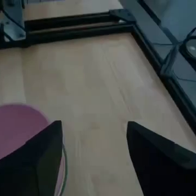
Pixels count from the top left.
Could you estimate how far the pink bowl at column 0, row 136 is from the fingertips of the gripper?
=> 19.6 cm
